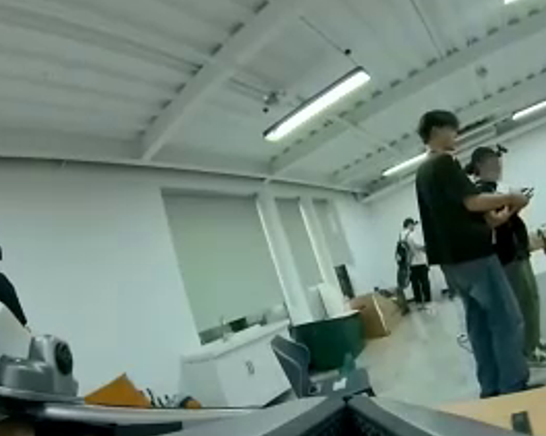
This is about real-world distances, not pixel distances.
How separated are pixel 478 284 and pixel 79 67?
296.4cm

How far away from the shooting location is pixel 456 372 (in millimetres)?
2007

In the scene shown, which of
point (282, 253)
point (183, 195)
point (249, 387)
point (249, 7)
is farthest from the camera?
point (282, 253)

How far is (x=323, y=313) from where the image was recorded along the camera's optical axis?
4.736 meters

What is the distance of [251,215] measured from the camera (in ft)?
14.219

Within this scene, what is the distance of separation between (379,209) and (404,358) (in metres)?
2.965

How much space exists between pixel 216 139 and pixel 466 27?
2.862 m

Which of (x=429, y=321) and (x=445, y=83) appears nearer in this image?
(x=445, y=83)

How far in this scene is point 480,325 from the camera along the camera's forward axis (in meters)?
1.451

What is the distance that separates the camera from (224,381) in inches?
94.55

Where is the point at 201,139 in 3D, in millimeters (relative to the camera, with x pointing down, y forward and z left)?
(-857, 3437, 791)

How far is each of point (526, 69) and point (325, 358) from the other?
4.702m

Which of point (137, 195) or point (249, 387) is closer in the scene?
point (249, 387)

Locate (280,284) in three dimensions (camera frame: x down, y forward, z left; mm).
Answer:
(914, 4264, -84)

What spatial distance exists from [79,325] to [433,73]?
408.2 cm

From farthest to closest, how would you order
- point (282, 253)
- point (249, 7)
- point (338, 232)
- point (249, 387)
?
point (338, 232) → point (282, 253) → point (249, 387) → point (249, 7)

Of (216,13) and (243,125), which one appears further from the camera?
(243,125)

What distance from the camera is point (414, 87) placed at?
307.5cm

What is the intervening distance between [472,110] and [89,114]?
15.909ft

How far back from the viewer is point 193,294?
3213mm

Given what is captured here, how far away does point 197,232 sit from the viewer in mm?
3561

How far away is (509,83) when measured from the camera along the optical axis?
3.480 meters

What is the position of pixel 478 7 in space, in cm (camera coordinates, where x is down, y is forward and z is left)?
(-198.9, 213.7, -173.8)
